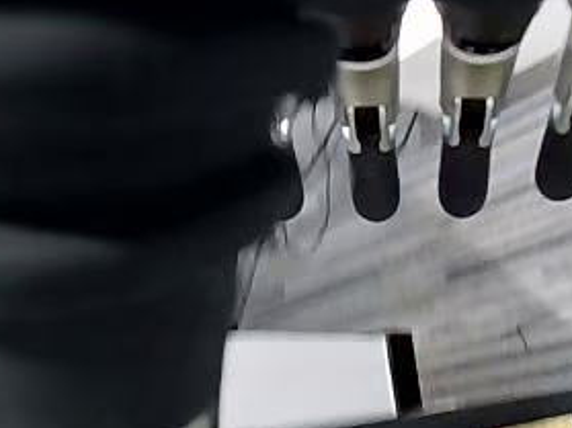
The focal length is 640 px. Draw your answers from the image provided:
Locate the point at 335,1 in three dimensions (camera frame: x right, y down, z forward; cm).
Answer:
(0.6, -2.3, 7.7)

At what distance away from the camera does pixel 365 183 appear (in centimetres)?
17.4

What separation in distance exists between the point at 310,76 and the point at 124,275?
27 millimetres

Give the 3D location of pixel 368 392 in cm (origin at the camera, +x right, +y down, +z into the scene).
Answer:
(9.2, 19.8, 69.2)

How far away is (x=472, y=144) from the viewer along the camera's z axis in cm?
16.9

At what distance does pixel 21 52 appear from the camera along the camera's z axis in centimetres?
4.3

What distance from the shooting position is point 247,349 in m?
0.614

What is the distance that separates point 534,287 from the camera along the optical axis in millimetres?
672

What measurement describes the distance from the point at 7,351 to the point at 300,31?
0.035 meters

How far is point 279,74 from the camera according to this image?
57 mm

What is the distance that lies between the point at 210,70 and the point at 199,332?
0.021m

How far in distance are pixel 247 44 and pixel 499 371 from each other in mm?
702

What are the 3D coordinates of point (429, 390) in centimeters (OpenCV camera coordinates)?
(17.6, 21.3, 75.0)

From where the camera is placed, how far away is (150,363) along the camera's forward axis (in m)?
0.049

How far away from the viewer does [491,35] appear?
0.130 metres

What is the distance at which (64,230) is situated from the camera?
4.5 centimetres

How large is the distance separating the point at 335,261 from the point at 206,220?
0.852m

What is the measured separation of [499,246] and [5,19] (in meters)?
0.717
